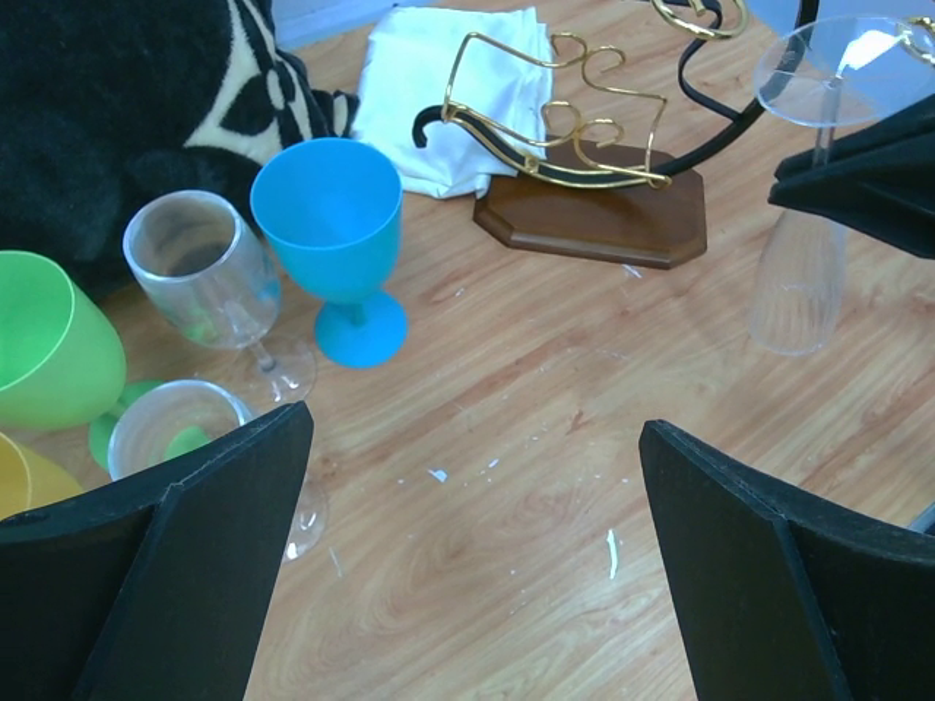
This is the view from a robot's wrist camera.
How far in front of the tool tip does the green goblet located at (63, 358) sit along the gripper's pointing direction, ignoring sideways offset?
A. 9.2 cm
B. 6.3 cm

A. 9.2 cm

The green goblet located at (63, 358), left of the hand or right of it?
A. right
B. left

B. left

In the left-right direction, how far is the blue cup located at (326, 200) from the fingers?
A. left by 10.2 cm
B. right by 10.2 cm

A. left by 10.2 cm

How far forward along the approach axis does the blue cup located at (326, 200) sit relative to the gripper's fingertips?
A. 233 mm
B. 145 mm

A. 233 mm

